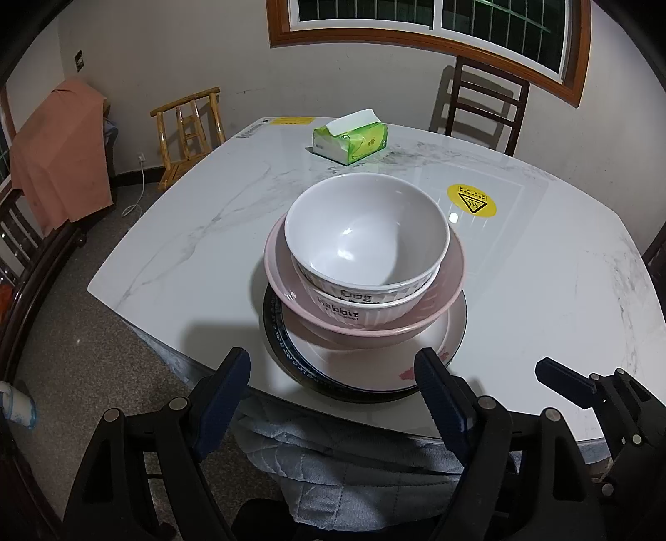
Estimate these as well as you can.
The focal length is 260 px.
(1) depth from camera for the point at (344,307)
[m] Format: JSON
Solution: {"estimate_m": 0.164}
(2) What distance is the point at (222,244) from the camera at (m)? Format: JSON
Solution: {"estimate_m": 0.336}
(3) Calculate the distance from the point at (465,95) to the point at (222,244). [m] Format: JSON
Solution: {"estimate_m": 1.213}
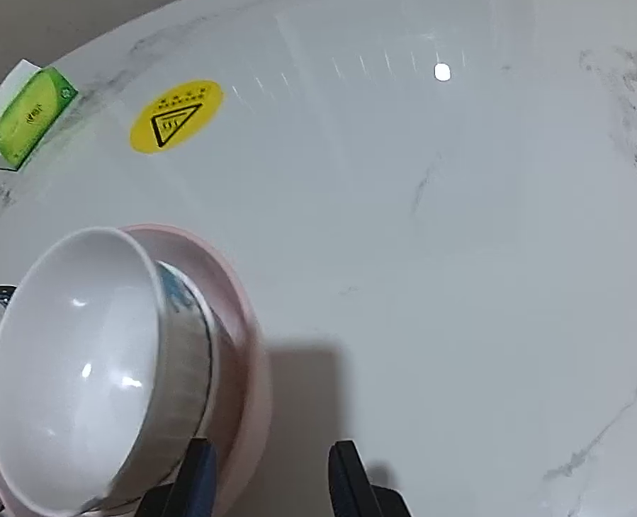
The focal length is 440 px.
(4) depth from camera for the point at (318,2)
[m] Format: JSON
Solution: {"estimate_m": 0.428}
(5) What distance is the point at (334,433) from the camera at (m)? Format: JSON
Solution: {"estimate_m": 0.199}
(6) Calculate the distance from the point at (503,235) to the point at (318,2). [m] Format: JSON
Solution: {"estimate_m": 0.350}
